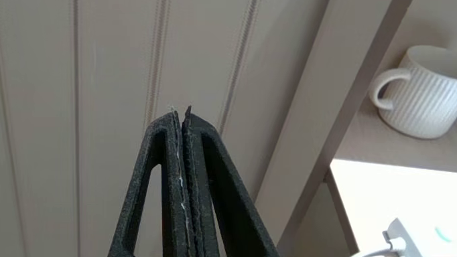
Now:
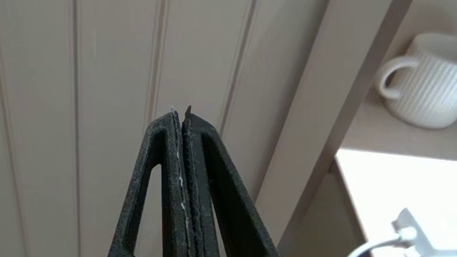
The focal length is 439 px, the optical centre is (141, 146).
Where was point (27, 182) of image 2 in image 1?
[28, 188]
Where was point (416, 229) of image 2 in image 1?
[406, 240]
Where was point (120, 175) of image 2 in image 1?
[119, 181]
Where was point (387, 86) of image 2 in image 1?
[381, 97]
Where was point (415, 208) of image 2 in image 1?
[406, 218]
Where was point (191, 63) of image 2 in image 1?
[190, 73]
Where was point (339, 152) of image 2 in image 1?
[333, 162]
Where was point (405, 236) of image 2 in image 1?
[396, 246]
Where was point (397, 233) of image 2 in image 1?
[388, 243]
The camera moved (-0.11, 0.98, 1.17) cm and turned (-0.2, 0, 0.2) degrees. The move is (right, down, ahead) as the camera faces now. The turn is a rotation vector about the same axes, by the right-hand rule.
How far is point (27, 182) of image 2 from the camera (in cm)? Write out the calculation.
Match in image 1: (28, 188)
Lens distortion: small
With the camera's turn undone = (28, 188) rotated by (0.2, 0, -0.2) degrees = (28, 187)
Parallax in y = 187 - 182 = 5 px, too small to triangulate
Depth by eye ≈ 81.4 cm
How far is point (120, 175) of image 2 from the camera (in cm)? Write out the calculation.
Match in image 1: (119, 181)
Lens distortion: small
With the camera's turn undone = (119, 181) rotated by (0.2, 0, -0.2) degrees = (119, 180)
Parallax in y = 180 - 175 = 5 px, too small to triangulate
Depth by eye ≈ 79.0 cm
